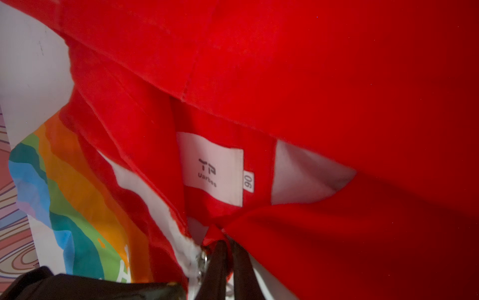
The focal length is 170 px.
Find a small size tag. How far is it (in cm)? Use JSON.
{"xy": [248, 175], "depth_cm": 8.9}
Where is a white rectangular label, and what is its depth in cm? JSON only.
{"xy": [212, 164], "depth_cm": 9.9}
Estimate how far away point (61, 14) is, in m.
0.08
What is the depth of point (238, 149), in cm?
8.7
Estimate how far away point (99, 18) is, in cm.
7.0
